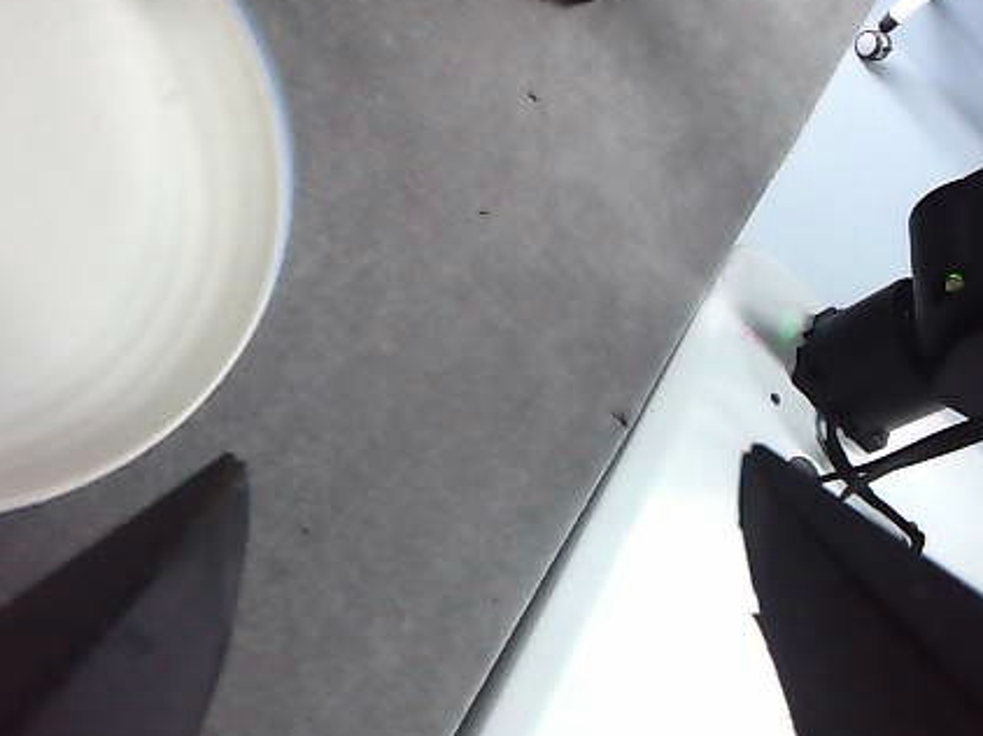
* **the white plate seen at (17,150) lateral side relative to the gripper:** Left.
* **the white plate observed depth:** 11.9 in.
